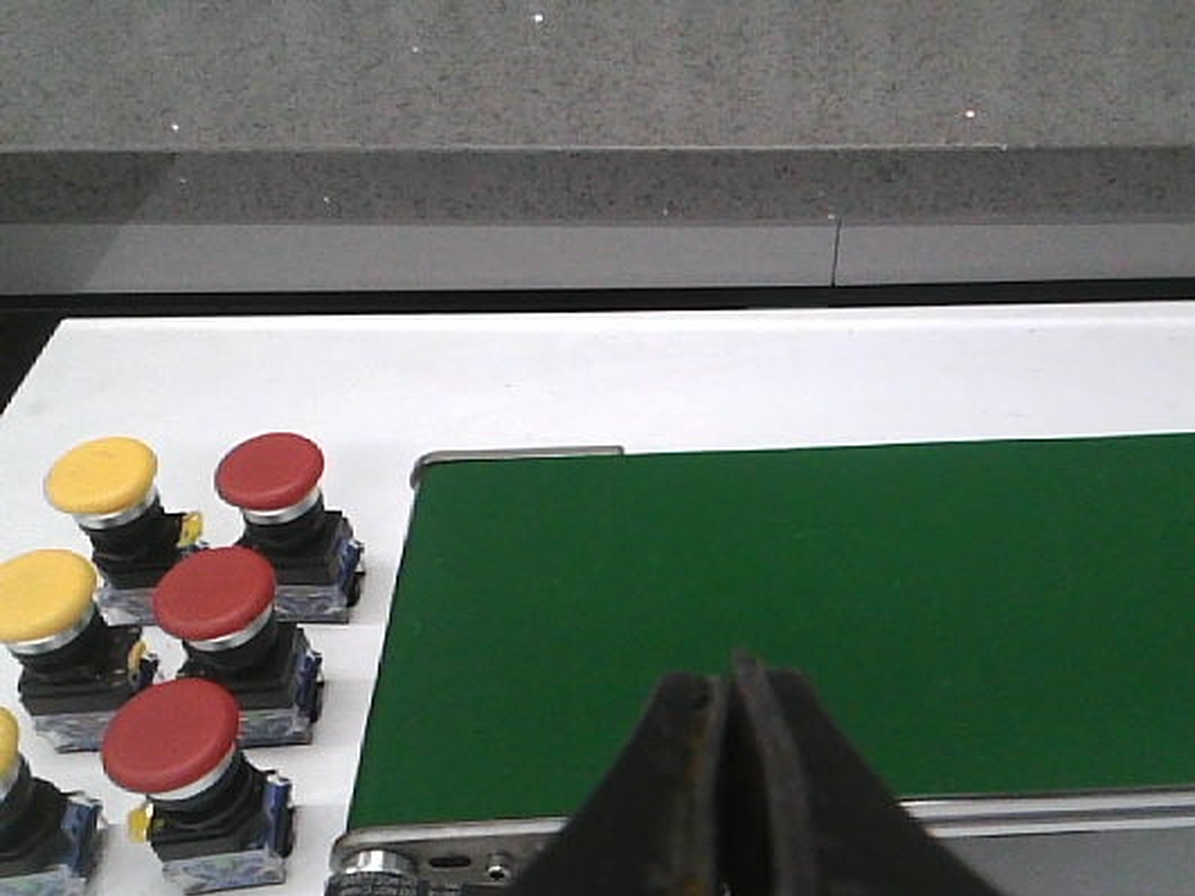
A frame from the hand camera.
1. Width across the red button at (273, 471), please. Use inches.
1.5in
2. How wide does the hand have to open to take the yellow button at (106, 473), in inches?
1.5in
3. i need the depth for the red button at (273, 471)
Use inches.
15.9in
